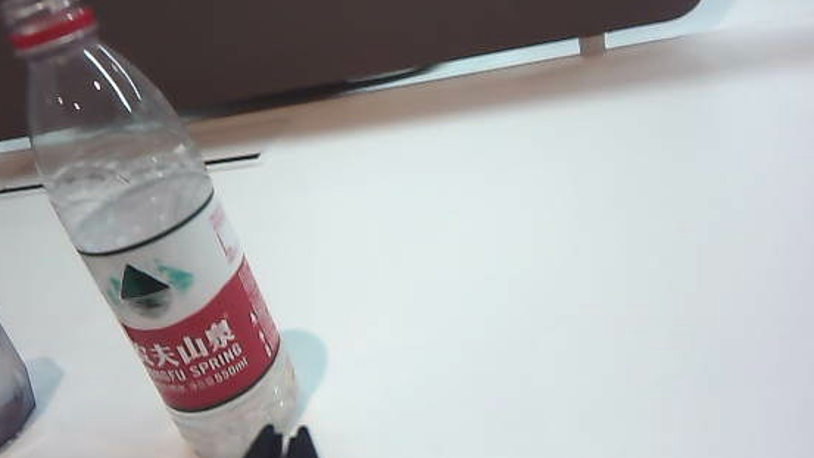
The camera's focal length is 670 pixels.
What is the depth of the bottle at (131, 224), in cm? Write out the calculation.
True span: about 6.0 cm
Endpoints: (78, 252), (212, 184)
Span in pixels = sqrt((212 - 78)^2 + (252 - 184)^2) = 150 px
Depth = focal length * true span / span in pixels = 670 * 6.0 / 150 = 26.8 cm
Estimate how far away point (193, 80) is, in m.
0.79
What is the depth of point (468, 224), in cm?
44.9
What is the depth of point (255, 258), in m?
0.49
